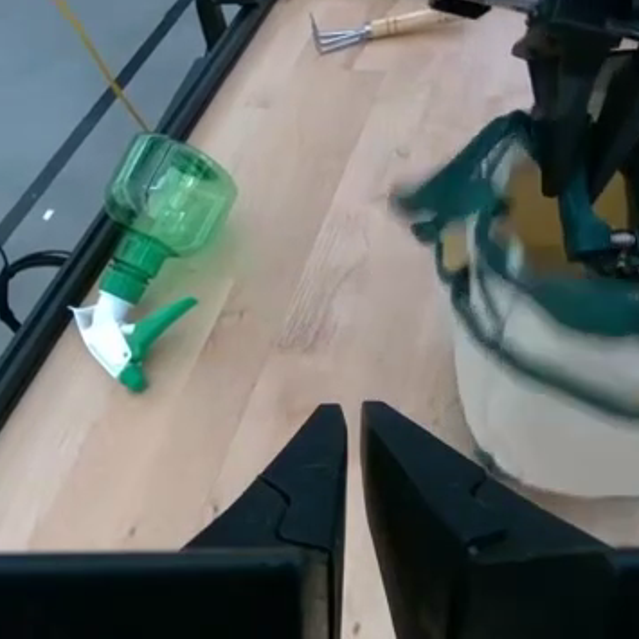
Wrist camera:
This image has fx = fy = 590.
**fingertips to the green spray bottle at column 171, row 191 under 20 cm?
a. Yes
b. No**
b.

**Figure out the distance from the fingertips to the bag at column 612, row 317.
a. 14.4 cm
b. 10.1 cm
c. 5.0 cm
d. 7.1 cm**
a.

